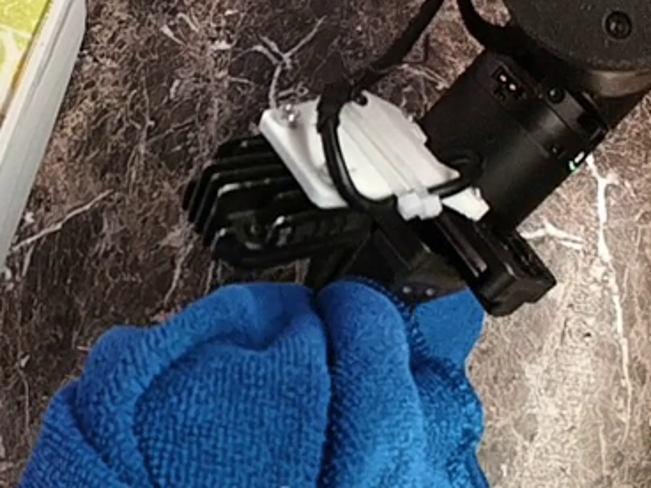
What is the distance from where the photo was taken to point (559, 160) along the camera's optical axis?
0.669 feet

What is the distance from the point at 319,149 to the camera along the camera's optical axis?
0.17 meters

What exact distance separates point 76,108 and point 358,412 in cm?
38.6

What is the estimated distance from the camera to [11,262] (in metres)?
0.38

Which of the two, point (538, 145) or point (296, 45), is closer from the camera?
point (538, 145)

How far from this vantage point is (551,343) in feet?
1.17

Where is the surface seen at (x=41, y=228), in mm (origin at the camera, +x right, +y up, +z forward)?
(-192, 11, 381)

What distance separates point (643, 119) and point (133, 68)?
0.37 meters

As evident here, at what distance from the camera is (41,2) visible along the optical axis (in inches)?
13.91

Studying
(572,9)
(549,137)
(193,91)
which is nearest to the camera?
(572,9)

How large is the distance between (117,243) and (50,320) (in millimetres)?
68

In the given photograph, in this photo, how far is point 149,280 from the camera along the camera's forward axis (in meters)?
0.37

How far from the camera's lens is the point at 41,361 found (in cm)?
35.6

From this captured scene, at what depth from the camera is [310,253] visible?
0.17 meters

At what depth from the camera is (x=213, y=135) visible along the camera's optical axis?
0.40 m

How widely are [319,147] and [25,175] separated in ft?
0.90

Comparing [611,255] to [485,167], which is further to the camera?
[611,255]

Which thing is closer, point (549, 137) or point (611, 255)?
point (549, 137)

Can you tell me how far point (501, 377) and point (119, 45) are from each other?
0.35 meters

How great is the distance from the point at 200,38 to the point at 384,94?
0.14 meters

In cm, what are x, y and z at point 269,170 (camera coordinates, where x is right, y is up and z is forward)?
(-1.5, 2.0, 16.5)

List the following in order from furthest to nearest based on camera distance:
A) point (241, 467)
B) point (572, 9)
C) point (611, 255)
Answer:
point (611, 255), point (572, 9), point (241, 467)

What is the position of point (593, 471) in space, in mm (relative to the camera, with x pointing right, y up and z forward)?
(170, -137, 335)
